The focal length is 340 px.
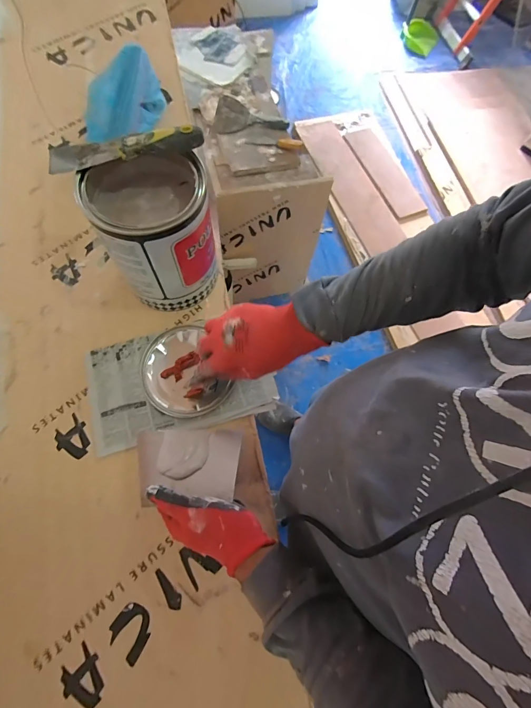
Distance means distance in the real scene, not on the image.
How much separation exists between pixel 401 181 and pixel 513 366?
203.8 centimetres

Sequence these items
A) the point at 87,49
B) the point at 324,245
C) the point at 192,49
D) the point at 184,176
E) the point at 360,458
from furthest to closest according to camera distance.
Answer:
the point at 324,245 > the point at 192,49 > the point at 87,49 > the point at 184,176 > the point at 360,458

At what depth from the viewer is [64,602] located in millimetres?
450

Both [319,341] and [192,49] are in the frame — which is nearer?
[319,341]

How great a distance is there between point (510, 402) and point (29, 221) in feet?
2.57

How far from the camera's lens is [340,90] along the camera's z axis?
7.054 ft

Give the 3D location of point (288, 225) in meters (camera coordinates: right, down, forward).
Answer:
(0.083, -0.457, 1.196)

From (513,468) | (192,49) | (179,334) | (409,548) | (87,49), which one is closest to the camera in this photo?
(513,468)

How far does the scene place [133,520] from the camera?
484 mm

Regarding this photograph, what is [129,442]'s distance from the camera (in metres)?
0.51

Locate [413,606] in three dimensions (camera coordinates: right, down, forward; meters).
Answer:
(0.086, 0.148, 0.197)

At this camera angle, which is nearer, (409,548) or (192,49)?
(409,548)

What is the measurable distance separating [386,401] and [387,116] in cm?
247.1

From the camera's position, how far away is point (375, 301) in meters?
0.38

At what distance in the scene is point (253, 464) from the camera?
51.1 cm

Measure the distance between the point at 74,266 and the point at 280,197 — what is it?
68.5cm

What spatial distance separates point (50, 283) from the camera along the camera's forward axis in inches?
23.56

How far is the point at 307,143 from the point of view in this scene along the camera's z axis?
1.97 metres

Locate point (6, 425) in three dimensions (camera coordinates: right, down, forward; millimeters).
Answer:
(-396, 109, 515)

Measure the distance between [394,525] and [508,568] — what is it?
0.08 metres

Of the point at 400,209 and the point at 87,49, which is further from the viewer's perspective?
the point at 400,209

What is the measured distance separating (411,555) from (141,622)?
0.42m

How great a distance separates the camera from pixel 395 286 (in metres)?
0.36
